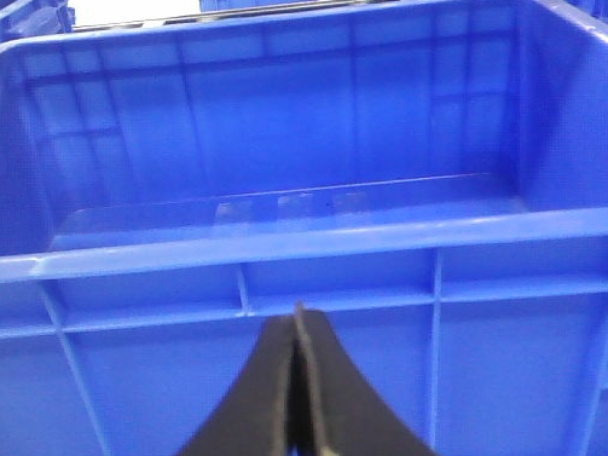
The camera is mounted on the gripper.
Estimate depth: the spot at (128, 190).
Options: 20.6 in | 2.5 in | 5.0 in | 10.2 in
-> 20.6 in
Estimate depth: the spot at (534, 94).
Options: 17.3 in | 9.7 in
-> 17.3 in
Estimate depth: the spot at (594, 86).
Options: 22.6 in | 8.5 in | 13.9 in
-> 13.9 in
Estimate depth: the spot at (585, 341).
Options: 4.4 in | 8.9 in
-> 8.9 in
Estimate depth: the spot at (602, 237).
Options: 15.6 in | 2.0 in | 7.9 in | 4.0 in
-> 7.9 in
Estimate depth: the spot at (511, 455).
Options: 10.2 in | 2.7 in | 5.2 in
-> 10.2 in
